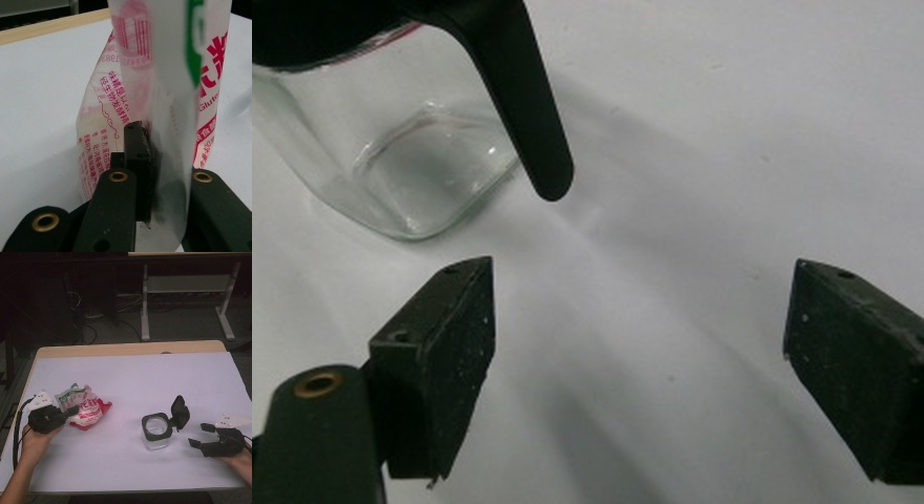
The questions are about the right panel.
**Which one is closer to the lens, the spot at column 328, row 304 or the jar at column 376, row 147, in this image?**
The spot at column 328, row 304.

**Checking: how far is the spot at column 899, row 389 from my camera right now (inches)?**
2.4 in.

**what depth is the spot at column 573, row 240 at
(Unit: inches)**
5.8 in.

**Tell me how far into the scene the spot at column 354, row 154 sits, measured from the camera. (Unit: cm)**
18.6 cm.

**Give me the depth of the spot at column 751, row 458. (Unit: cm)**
10.2 cm.

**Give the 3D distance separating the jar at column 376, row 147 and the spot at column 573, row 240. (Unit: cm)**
10.0 cm.

